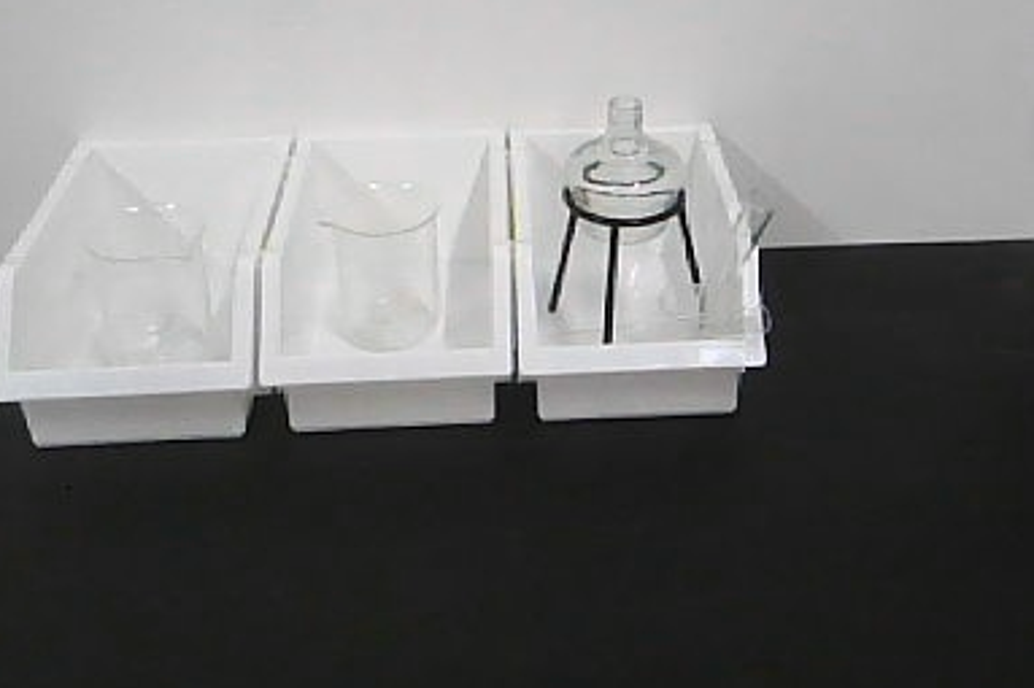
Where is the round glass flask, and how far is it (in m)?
(619, 187), 0.873 m
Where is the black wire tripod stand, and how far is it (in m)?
(614, 225), 0.866 m
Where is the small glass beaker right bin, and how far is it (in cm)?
(730, 268), 84.1 cm
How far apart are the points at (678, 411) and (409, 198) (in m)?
0.277
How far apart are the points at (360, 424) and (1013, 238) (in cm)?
55.3
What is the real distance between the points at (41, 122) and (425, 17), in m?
0.295
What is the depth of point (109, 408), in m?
0.825
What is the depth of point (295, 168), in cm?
95.6
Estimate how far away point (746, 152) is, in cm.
102.8
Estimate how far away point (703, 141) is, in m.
1.003
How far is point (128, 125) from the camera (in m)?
0.982
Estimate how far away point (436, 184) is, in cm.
100.4
